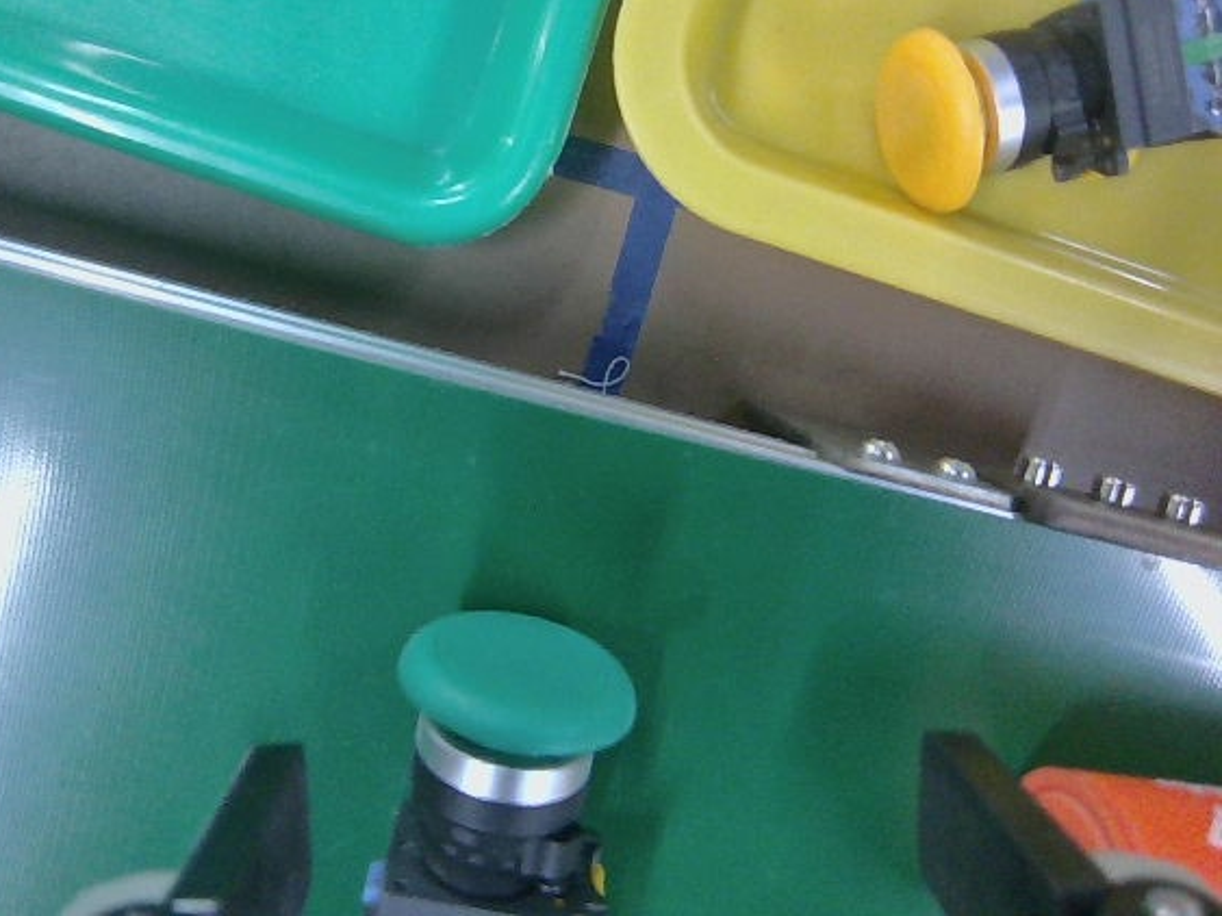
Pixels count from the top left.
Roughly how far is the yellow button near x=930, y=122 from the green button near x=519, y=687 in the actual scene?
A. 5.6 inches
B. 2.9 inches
A. 5.6 inches
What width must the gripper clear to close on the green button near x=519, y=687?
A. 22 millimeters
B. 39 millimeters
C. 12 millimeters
B. 39 millimeters
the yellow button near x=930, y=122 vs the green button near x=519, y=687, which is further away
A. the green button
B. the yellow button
B. the yellow button
